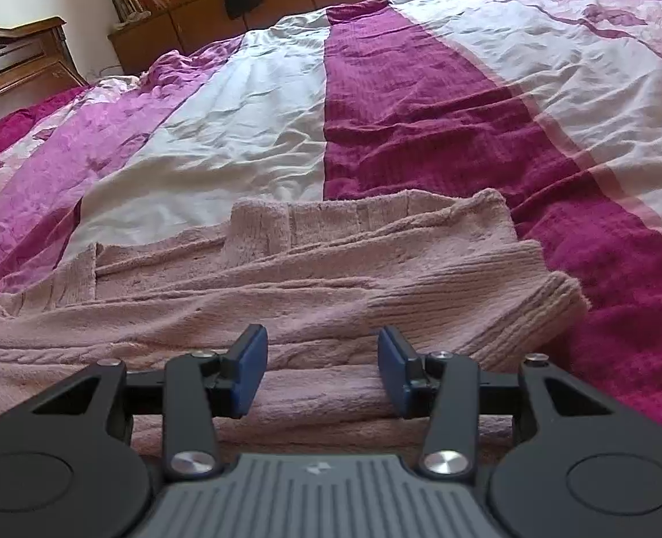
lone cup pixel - not in the image
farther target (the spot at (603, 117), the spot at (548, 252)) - the spot at (603, 117)
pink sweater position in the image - (323, 277)
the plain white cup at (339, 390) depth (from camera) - no plain white cup in view
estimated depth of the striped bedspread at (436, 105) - 0.365m
